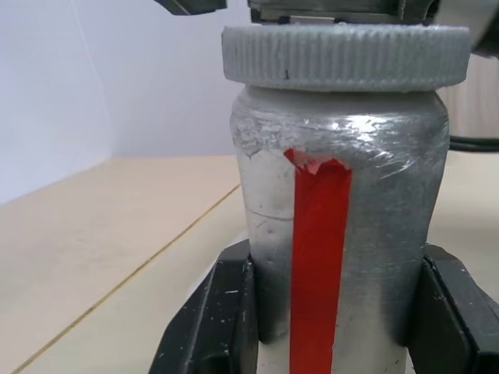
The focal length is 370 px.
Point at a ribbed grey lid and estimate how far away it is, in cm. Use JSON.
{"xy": [346, 56], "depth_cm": 5.6}
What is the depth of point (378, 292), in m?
0.072
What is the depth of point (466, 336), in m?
0.062
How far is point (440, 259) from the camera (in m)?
0.080
